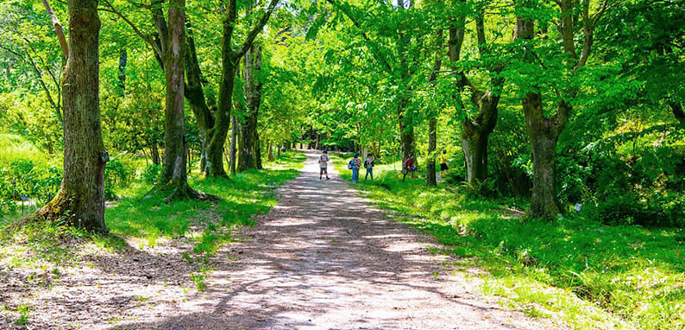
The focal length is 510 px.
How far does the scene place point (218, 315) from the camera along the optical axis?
529cm

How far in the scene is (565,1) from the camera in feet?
35.7

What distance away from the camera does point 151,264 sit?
7421 mm

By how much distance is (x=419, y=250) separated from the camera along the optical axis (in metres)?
9.48

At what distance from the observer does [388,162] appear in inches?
1835

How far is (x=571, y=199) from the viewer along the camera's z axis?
16.6 m

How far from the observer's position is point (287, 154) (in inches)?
2608

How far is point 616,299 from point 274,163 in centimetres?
3988

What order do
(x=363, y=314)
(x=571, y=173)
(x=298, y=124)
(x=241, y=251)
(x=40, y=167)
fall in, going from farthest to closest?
(x=298, y=124)
(x=571, y=173)
(x=40, y=167)
(x=241, y=251)
(x=363, y=314)

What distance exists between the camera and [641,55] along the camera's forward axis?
38.5 ft

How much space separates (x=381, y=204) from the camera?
56.0 ft

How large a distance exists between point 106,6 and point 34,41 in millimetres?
10383

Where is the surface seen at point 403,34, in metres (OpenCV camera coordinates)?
(1.64, -3.55, 13.93)

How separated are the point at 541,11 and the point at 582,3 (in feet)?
6.32

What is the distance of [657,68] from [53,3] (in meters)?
15.4

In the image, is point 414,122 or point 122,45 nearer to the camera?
point 414,122

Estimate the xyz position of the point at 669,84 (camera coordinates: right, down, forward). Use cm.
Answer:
(652, -162, 1044)

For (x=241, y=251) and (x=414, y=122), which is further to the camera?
(x=414, y=122)

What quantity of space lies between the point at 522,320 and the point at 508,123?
12.4 m

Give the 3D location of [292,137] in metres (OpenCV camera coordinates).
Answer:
(-4.75, -2.55, 47.83)

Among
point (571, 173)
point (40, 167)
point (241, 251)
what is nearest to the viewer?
point (241, 251)

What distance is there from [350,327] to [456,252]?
15.5ft

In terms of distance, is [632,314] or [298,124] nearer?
[632,314]
